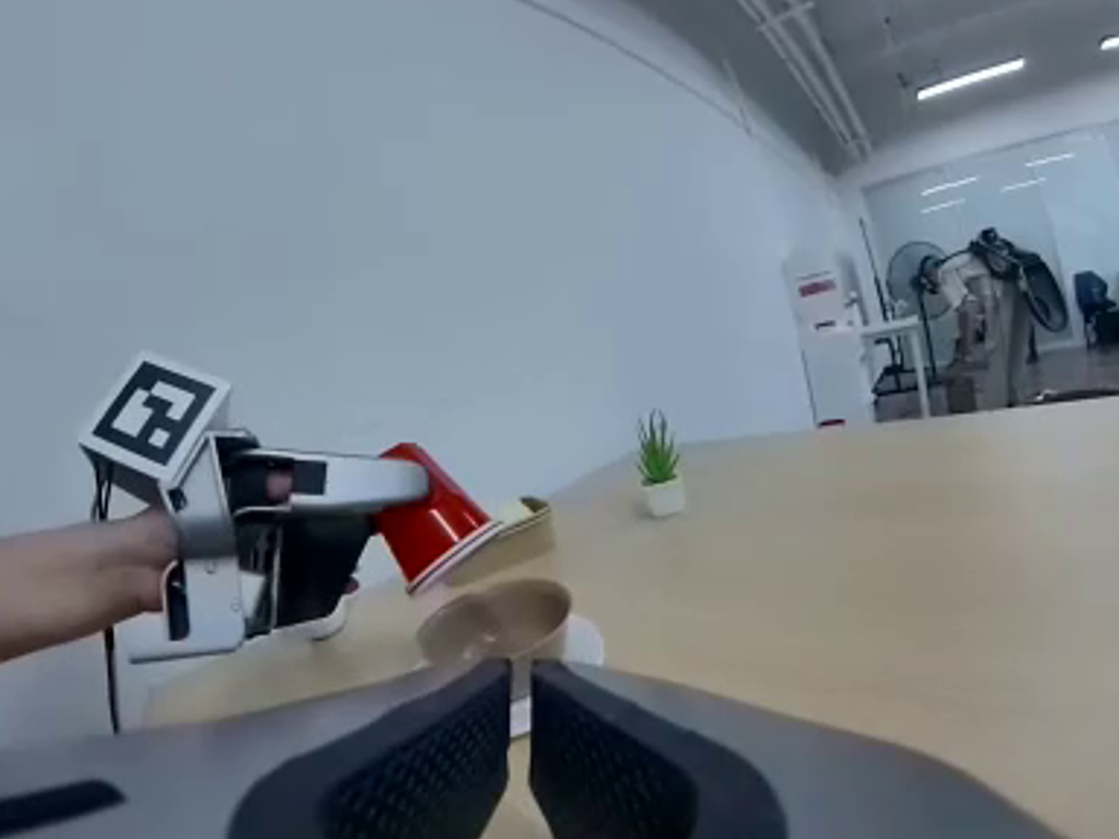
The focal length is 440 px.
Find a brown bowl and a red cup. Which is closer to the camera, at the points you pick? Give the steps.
Brown bowl: pixel (517, 619), depth ≈ 34.6 cm
Red cup: pixel (426, 537), depth ≈ 23.8 cm
Compare the depths: 23.8 < 34.6
Closer: red cup
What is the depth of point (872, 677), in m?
0.194
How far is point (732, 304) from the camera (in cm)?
159.5
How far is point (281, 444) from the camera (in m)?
0.579
